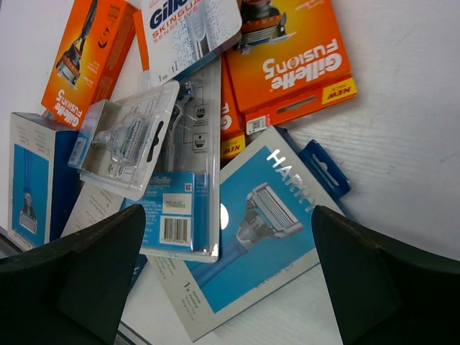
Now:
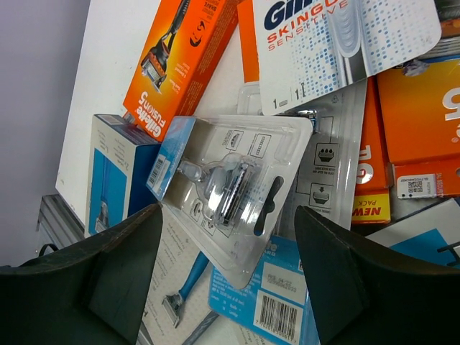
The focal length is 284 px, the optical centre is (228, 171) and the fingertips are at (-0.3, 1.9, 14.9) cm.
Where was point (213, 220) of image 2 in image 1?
[119, 164]
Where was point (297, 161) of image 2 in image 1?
[171, 108]
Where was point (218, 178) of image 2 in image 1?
[121, 134]
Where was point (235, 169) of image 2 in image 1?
[132, 124]
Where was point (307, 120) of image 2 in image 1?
[176, 82]
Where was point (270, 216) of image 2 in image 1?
[156, 147]
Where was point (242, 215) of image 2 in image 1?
[140, 155]
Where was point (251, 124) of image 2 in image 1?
[145, 96]
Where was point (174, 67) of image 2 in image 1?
[86, 66]
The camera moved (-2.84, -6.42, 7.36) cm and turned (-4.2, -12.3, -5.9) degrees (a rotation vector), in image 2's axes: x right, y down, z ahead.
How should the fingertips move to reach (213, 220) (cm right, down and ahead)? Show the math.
In image 1: (119, 164)
Lens distortion: small
With the camera's turn undone = (119, 164) rotated by (4.2, 12.3, 5.9) degrees = (186, 136)
Shift in y = 136 - 220 = -84 px
Pixels from centre = 136 - 171 = -35 px
Depth = (focal length * move down - pixels from centre * move ahead) / shift = (284 * (-6.42) - (-35) * 7.36) / (-84) = (-1823.28 - (-257.6)) / (-84) = -1565.68 / (-84) = 18.6 cm
Right of the camera = (x - centre x) * depth / focal length = (213 - 228) * 18.6 / 284 = -1.0 cm
Down from the camera = (y - centre y) * depth / focal length = (220 - 171) * 18.6 / 284 = 3.2 cm
From the fingertips = (right, down, depth) - fingertips = (-1.0, 3.2, 18.6) - (-0.3, 1.9, 14.9) = (-0.7, 1.3, 3.7) cm
Would closing now pinch that exact spot? no
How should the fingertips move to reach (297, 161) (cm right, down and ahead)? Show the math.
In image 1: (171, 108)
Lens distortion: small
With the camera's turn undone = (171, 108) rotated by (4.2, 12.3, 5.9) degrees = (240, 85)
Shift in y = 85 - 161 = -76 px
Pixels from centre = 85 - 171 = -86 px
Depth = (focal length * move down - pixels from centre * move ahead) / shift = (284 * (-6.42) - (-86) * 7.36) / (-76) = (-1823.28 - (-632.96)) / (-76) = -1190.32 / (-76) = 15.7 cm
Right of the camera = (x - centre x) * depth / focal length = (297 - 228) * 15.7 / 284 = 3.8 cm
Down from the camera = (y - centre y) * depth / focal length = (161 - 171) * 15.7 / 284 = -0.6 cm
From the fingertips = (right, down, depth) - fingertips = (3.8, -0.6, 15.7) - (-0.3, 1.9, 14.9) = (4.1, -2.5, 0.8) cm
Would closing now pinch that exact spot? no
